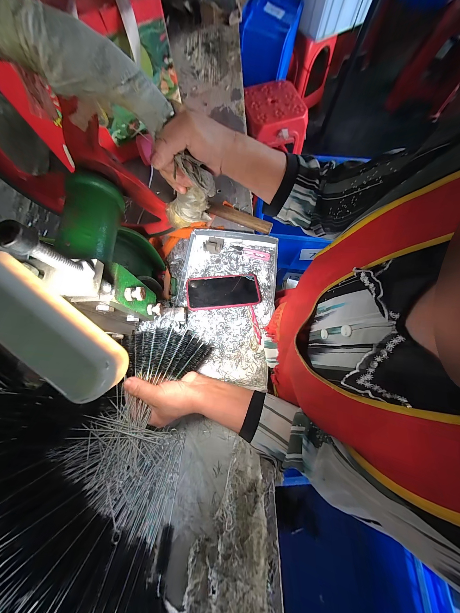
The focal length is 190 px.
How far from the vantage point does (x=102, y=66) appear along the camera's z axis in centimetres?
16.0

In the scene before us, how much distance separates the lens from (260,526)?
0.33 metres

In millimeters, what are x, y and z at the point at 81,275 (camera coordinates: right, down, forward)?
(-106, -22, 139)

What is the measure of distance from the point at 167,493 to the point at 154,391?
22.9 centimetres

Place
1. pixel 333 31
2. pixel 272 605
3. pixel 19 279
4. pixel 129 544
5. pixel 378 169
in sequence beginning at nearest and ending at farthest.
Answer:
pixel 19 279 < pixel 378 169 < pixel 129 544 < pixel 272 605 < pixel 333 31

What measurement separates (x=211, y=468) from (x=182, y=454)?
6.0cm

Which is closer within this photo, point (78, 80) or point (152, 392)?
point (78, 80)

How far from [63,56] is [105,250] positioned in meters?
0.15

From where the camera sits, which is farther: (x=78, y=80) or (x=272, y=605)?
(x=272, y=605)

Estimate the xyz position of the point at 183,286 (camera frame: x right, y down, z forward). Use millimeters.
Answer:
(-107, -46, 448)

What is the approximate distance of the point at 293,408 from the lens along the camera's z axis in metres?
0.30

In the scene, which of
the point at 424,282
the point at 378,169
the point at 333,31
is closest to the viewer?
the point at 424,282

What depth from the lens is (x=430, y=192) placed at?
172 mm

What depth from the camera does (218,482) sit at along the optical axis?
358 mm

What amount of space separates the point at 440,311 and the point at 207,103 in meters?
0.84

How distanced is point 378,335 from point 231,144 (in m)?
0.27

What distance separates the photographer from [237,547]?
327mm

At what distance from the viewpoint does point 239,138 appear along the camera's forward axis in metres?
0.24

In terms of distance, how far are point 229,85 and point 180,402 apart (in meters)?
0.96

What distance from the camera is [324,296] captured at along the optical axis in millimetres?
247

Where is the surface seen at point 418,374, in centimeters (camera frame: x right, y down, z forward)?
(14.6, 5.3, 15.0)

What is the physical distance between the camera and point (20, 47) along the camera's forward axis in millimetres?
147
